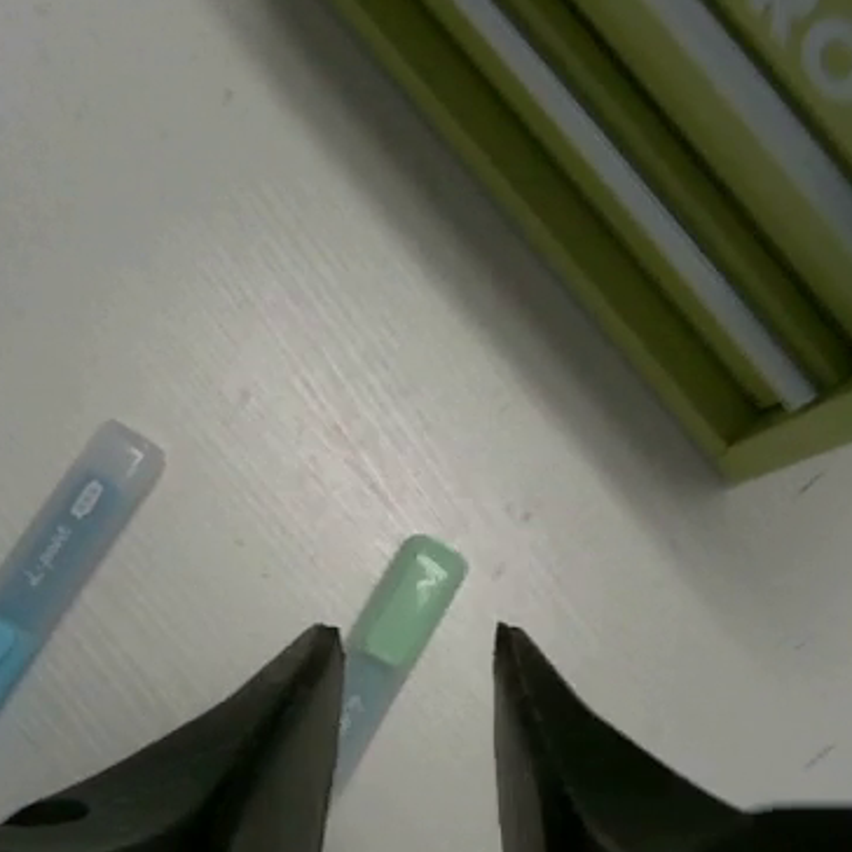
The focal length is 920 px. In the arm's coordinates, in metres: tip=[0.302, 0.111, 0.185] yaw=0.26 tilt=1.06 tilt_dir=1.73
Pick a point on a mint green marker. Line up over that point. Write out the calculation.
Mint green marker: at (410, 602)
Spot straight below the gripper: (341, 674)
Error right in the image ≈ 0.023 m
Error up in the image ≈ 0.025 m
Image right, in the arm's axes = (cos(yaw), sin(yaw)) = (cos(0.26), sin(0.26)) = (0.966, 0.257)
Image up, in the arm's axes = (-sin(yaw), cos(yaw)) = (-0.257, 0.966)
Move = error right × image right + error up × image up = 0.023 × (0.966, 0.257) + 0.025 × (-0.257, 0.966) = (0.016, 0.030) m
Goal = tip + move = (0.302, 0.111) + (0.016, 0.030) = (0.318, 0.141) m
Length of the move = √(0.016² + 0.030²) = 0.034 m
Already lined up (within 0.02 m)? 0.034 ≥ 0.02, so no
